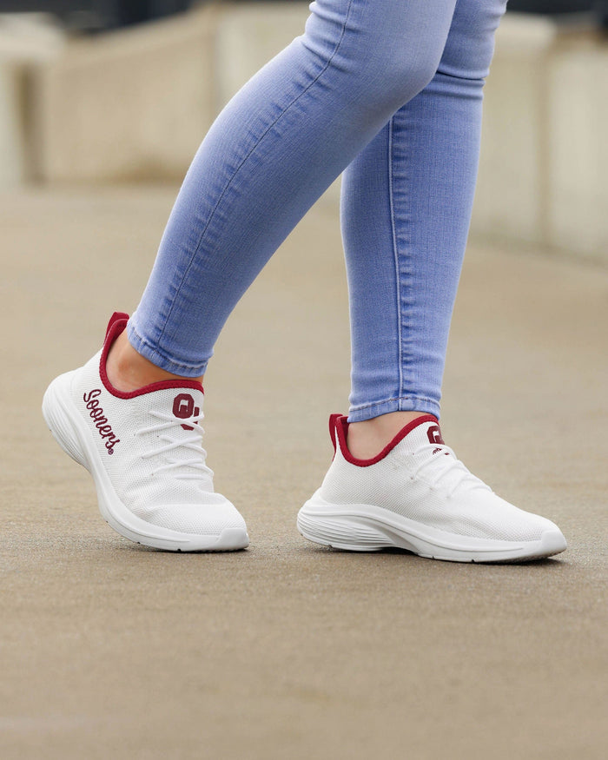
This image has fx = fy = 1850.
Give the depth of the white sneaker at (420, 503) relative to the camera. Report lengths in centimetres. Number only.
179.4
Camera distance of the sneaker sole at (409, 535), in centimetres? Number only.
179.6
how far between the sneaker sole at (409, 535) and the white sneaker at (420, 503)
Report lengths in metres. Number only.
0.033
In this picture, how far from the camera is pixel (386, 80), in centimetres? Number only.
165.7
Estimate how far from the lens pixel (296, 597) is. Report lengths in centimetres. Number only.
161.9
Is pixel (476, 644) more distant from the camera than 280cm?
no
